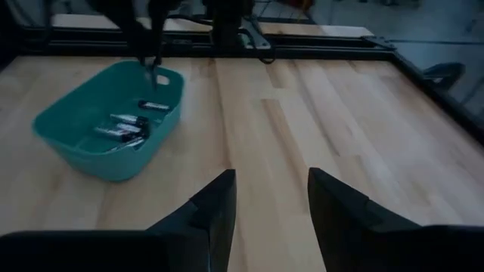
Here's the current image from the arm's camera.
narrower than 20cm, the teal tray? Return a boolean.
true
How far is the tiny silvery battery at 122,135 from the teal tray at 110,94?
6.8cm
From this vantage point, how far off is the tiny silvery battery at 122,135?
29.5cm
